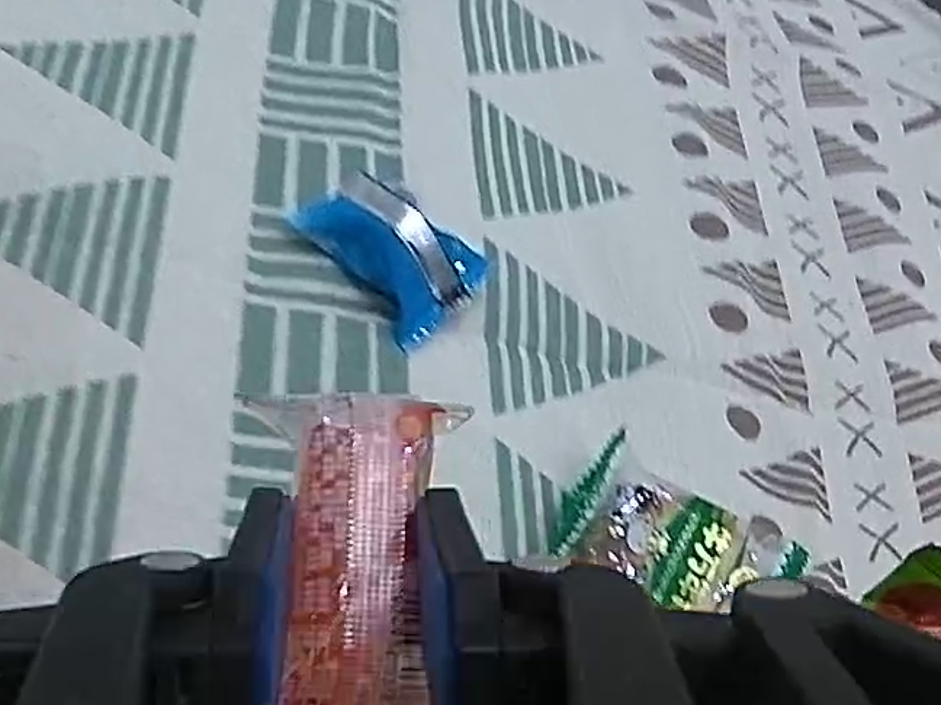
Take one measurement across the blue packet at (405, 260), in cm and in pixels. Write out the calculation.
Actual size ~ 5.5 cm
Edge pixels: (340, 187), (450, 311)
Size in the image = sqrt((450 - 340)**2 + (311 - 187)**2) = 166 px
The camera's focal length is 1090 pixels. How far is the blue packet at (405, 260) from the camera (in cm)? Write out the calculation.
Depth = focal length * actual size / size in the image = 1090 * 5.5 / 166 = 36.1 cm
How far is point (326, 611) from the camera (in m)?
0.133
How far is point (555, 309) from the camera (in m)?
0.378
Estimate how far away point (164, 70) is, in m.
0.395
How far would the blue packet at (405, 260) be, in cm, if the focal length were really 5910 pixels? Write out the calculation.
Depth = focal length * actual size / size in the image = 5910 * 5.5 / 166 = 195.8 cm
